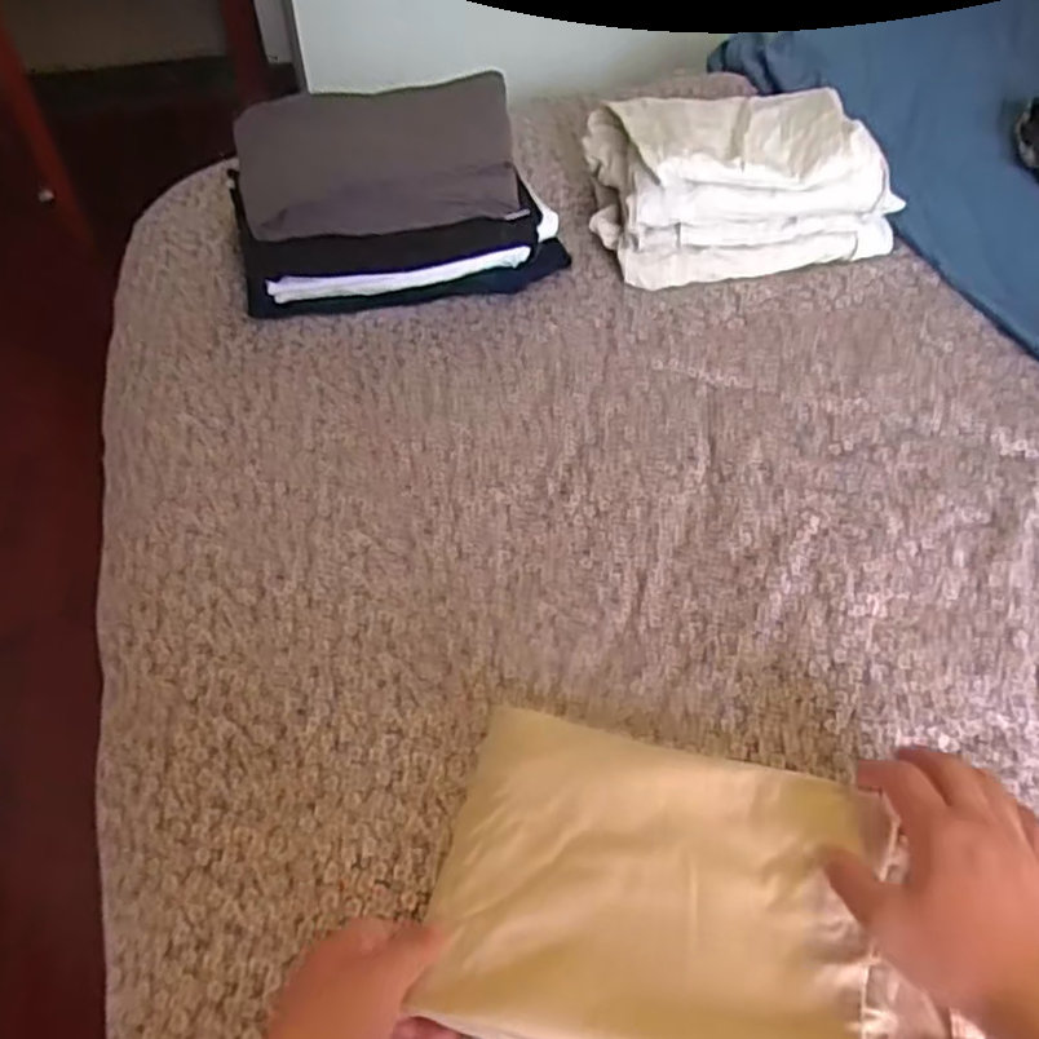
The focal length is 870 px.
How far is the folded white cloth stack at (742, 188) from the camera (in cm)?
89.6
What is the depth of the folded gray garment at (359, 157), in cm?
81.8
